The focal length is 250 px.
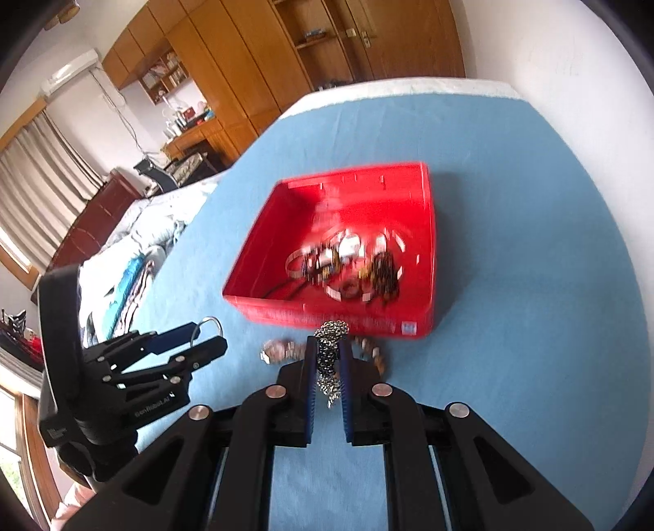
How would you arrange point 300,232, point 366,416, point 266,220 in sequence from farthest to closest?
point 300,232 > point 266,220 > point 366,416

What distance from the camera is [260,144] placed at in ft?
2.422

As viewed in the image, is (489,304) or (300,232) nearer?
(489,304)

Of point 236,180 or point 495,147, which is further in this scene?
point 236,180

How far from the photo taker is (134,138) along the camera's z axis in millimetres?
2076

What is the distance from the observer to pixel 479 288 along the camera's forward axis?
0.248 meters

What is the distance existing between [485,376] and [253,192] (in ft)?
1.829

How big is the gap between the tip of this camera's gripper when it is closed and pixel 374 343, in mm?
140

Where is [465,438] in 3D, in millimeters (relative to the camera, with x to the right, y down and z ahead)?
(37, 44, 50)

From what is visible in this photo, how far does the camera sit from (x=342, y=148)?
0.530 m

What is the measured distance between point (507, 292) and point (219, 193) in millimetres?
666

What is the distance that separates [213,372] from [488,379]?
0.330 metres

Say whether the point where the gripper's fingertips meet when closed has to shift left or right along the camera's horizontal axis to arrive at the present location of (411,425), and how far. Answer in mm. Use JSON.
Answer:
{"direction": "right", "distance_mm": 22}

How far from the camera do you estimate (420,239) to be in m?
0.315

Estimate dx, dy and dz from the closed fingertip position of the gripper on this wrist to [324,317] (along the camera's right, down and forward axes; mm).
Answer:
(-5, 4, 121)

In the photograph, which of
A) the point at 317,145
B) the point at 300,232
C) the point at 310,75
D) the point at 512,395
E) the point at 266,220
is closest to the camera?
the point at 512,395

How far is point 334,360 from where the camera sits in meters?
0.120

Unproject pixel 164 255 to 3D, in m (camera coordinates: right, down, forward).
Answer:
(-0.876, -0.117, 1.145)

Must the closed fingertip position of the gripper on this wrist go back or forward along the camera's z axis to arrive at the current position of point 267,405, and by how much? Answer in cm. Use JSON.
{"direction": "back", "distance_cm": 6.1}

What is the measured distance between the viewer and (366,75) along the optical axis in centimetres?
193.6

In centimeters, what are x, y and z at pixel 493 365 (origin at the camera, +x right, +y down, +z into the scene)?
(16.3, 8.7, 19.8)

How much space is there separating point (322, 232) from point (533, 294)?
0.307 metres

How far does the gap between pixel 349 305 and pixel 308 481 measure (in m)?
0.207

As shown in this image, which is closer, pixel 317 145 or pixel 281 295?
pixel 281 295

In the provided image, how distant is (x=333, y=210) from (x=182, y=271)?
1.085 ft

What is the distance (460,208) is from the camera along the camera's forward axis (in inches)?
12.60

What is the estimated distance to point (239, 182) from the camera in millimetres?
604
